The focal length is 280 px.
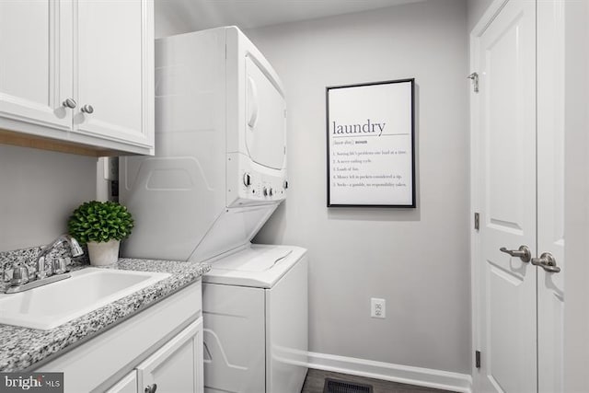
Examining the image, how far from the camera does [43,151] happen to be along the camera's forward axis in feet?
3.94

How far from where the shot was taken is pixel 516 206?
4.29ft

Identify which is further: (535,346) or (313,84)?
(313,84)

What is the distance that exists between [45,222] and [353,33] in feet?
7.13

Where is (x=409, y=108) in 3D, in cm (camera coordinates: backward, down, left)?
(-192, -61, -80)

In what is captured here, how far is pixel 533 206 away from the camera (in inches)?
46.6

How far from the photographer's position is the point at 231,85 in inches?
51.5

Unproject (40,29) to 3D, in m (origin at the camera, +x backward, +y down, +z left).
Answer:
(-0.84, -0.50, 0.77)

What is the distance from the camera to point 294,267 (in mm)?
1708

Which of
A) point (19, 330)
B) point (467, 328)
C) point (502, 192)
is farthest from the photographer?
point (467, 328)

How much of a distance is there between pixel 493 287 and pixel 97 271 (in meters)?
2.01

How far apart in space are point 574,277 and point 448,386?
2049 mm

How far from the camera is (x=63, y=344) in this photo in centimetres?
65

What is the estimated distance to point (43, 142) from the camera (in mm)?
1124

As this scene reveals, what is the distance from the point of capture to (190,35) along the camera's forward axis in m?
1.38

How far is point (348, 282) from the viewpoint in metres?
2.07

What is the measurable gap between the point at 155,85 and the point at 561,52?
1.73 metres

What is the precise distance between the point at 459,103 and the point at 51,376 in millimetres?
2319

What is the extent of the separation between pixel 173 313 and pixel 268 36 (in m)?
2.09

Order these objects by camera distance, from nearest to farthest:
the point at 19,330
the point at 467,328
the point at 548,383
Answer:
the point at 19,330 < the point at 548,383 < the point at 467,328

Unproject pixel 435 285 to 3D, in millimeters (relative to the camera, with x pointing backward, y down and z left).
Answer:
(-1914, 617, -976)

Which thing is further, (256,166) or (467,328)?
(467,328)
